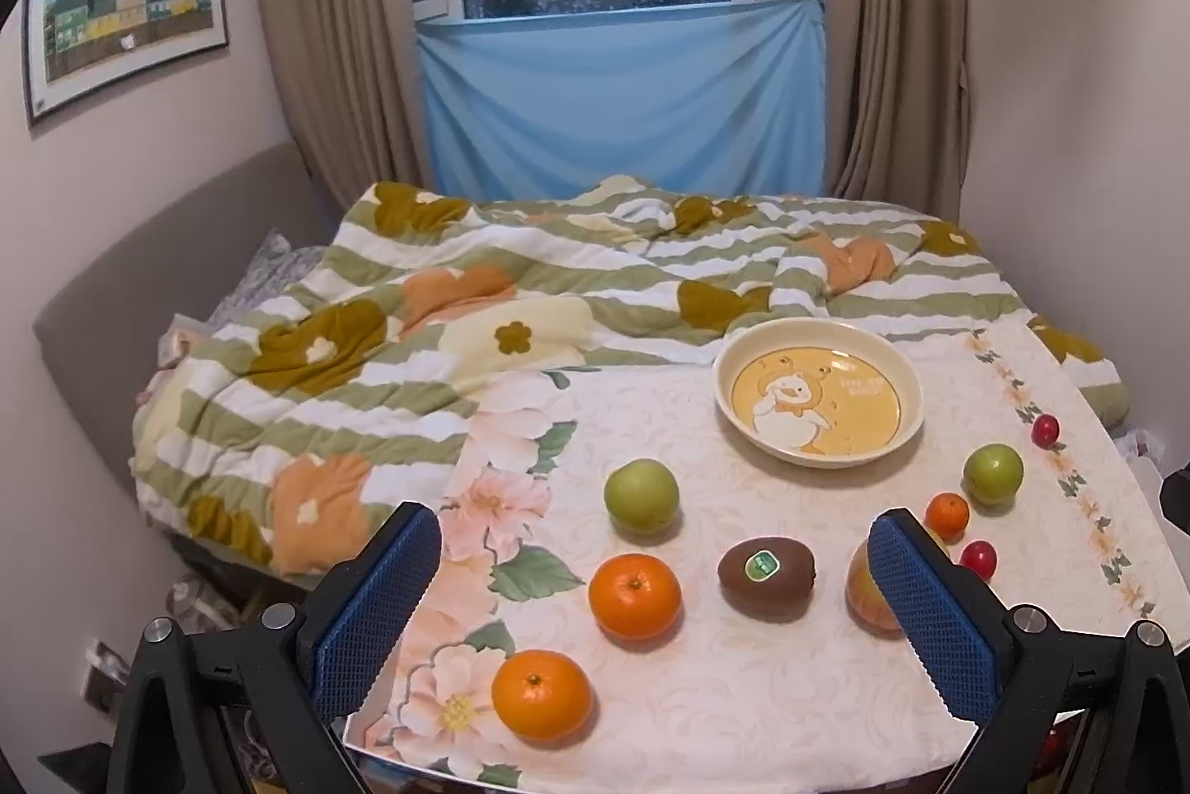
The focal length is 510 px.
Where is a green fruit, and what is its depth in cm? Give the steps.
Position in the image: (643, 489)
Edge pixels: (604, 496), (679, 496)
Size in pixels = 679 − 604 = 75 px
Physical size ≈ 5.3 cm
Distance from the camera = focal length × physical size ÷ size in pixels = 510 × 5.3 ÷ 75 = 36.0 cm
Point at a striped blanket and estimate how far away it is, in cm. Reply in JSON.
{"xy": [331, 407], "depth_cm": 78.4}
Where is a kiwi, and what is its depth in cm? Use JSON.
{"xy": [767, 574], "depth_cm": 29.4}
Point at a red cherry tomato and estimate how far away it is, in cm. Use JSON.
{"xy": [987, 564], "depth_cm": 28.7}
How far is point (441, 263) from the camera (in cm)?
100.6
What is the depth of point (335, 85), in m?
1.165
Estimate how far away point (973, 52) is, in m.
1.081
